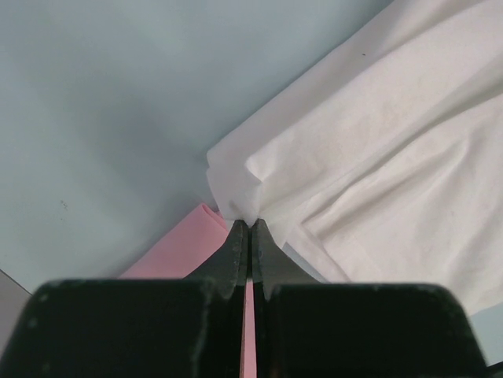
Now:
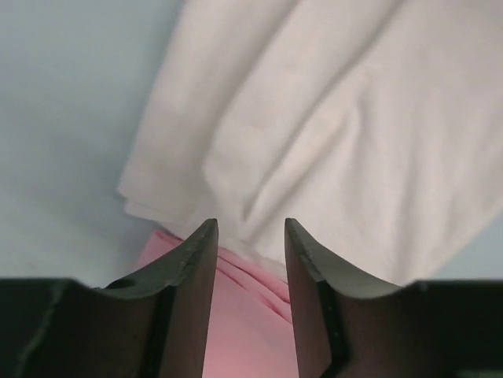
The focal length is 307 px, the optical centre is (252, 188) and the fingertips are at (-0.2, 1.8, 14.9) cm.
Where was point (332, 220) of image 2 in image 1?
[402, 238]
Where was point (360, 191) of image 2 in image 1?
[439, 219]
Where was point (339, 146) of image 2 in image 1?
[438, 169]
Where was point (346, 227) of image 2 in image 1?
[412, 248]
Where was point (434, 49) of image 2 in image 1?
out of view
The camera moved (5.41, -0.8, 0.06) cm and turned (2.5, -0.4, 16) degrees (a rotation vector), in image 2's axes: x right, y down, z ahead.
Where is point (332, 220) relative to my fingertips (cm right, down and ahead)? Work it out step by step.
Match in image 1: (402, 238)
Lens distortion: small
Corrected for the turn = (402, 238) rotated by (-2.5, 0.4, -16) degrees = (415, 208)
Disparity in x = 415 - 332 = 83 px
Pixels from centre = 415 - 252 = 163 px
Depth = (focal length · move right - pixels from centre · move ahead) / disparity = (307 · 5.41 - 163 · 0.06) / 83 = (1660.87 - 9.78) / 83 = 1651.09 / 83 = 19.9 cm
Right of the camera = (x - centre x) · depth / focal length = (332 - 252) · 19.9 / 307 = 5.2 cm
Down from the camera = (y - centre y) · depth / focal length = (220 - 188) · 19.9 / 307 = 2.1 cm
From the fingertips = (right, down, depth) - fingertips = (5.2, 2.1, 19.9) - (-0.2, 1.8, 14.9) = (5.4, 0.3, 5.0) cm
Between the fingers? no
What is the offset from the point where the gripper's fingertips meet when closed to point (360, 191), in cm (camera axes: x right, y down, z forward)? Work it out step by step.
Match in image 1: (439, 219)
Lens distortion: small
Corrected for the turn = (439, 219) rotated by (-2.5, 0.4, -16) degrees = (445, 179)
Disparity in x = 445 - 360 = 85 px
Pixels from centre = 445 - 252 = 193 px
Depth = (focal length · move right - pixels from centre · move ahead) / disparity = (307 · 5.41 - 193 · 0.06) / 85 = (1660.87 - 11.58) / 85 = 1649.29 / 85 = 19.4 cm
Right of the camera = (x - centre x) · depth / focal length = (360 - 252) · 19.4 / 307 = 6.8 cm
Down from the camera = (y - centre y) · depth / focal length = (191 - 188) · 19.4 / 307 = 0.2 cm
From the fingertips = (right, down, depth) - fingertips = (6.8, 0.2, 19.4) - (-0.2, 1.8, 14.9) = (7.0, -1.6, 4.5) cm
Between the fingers? no
